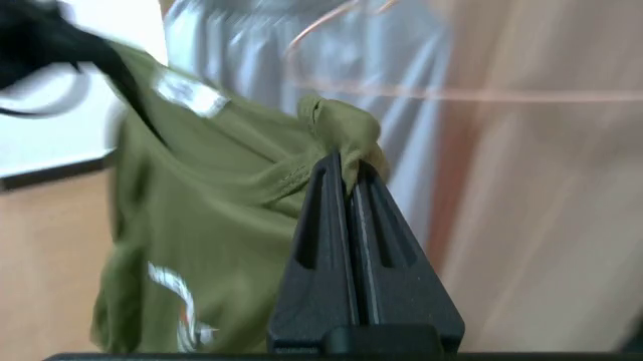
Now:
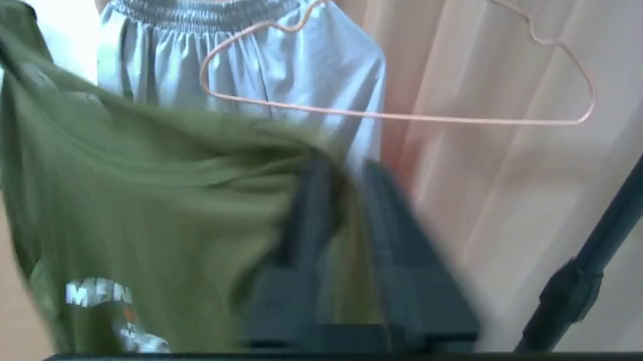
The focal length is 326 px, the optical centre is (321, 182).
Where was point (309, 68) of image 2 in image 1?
[380, 50]
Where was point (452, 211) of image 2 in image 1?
[526, 193]
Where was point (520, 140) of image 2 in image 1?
[612, 115]
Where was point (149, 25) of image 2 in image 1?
[221, 18]
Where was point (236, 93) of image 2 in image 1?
[306, 80]
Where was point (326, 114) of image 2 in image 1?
[395, 97]
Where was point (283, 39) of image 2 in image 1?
[356, 20]
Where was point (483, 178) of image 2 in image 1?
[564, 158]
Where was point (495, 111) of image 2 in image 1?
[581, 84]
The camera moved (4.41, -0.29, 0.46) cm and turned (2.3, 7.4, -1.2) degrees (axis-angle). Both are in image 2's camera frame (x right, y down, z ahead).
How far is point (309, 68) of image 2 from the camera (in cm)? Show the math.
Same point in image 1: (380, 50)
Lens distortion: small
With the camera's turn undone = (380, 50) rotated by (-2.3, -7.4, 1.2) degrees = (339, 68)
Shift in x = 339 − 309 = 30 px
Pixels from centre = 339 − 321 = 18 px
Depth = (focal length × move right − pixels from centre × move ahead) / shift = (326 × 4.41 − 18 × 0.46) / 30 = (1437.66 − 8.28) / 30 = 1429.38 / 30 = 47.6 cm
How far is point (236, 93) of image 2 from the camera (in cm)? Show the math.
Same point in image 1: (306, 80)
Lens distortion: small
With the camera's turn undone = (306, 80) rotated by (-2.3, -7.4, 1.2) degrees = (266, 92)
Shift in x = 266 − 236 = 30 px
Pixels from centre = 266 − 321 = -55 px
Depth = (focal length × move right − pixels from centre × move ahead) / shift = (326 × 4.41 − (-55) × 0.46) / 30 = (1437.66 − (-25.3)) / 30 = 1462.96 / 30 = 48.8 cm
